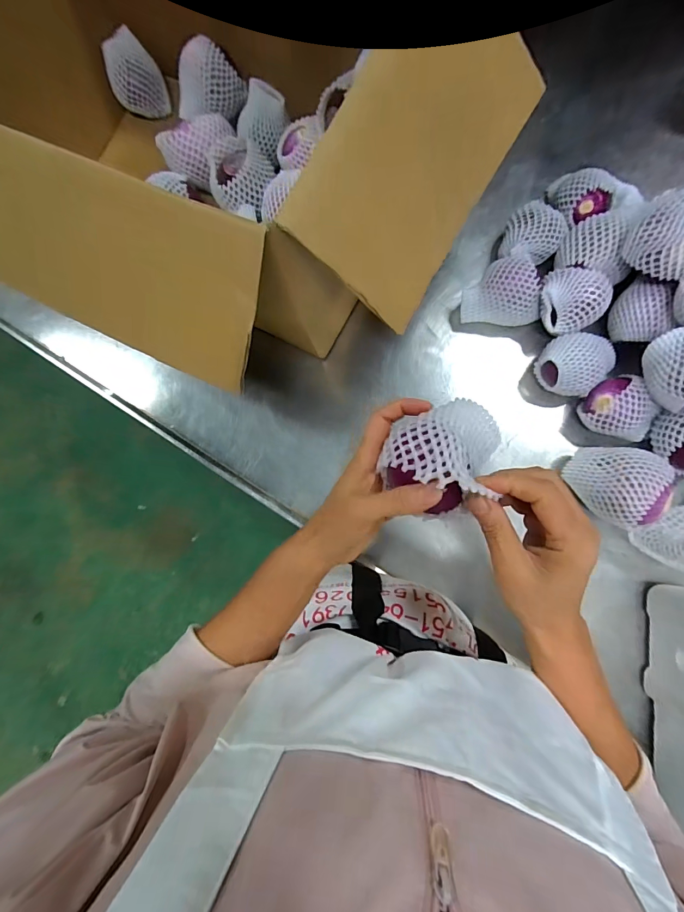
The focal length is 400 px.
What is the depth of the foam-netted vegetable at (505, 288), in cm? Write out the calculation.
Endpoints: (462, 293), (540, 293)
Actual span ≈ 10.2 cm
Span in pixels = 540 − 462 = 78 px
Distance = focal length × actual span / span in pixels = 400 × 10.2 / 78 = 52.3 cm
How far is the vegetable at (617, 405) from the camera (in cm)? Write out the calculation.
Endpoints: (576, 410), (659, 410)
Actual span ≈ 10.1 cm
Span in pixels = 659 − 576 = 83 px
Distance = focal length × actual span / span in pixels = 400 × 10.1 / 83 = 48.7 cm
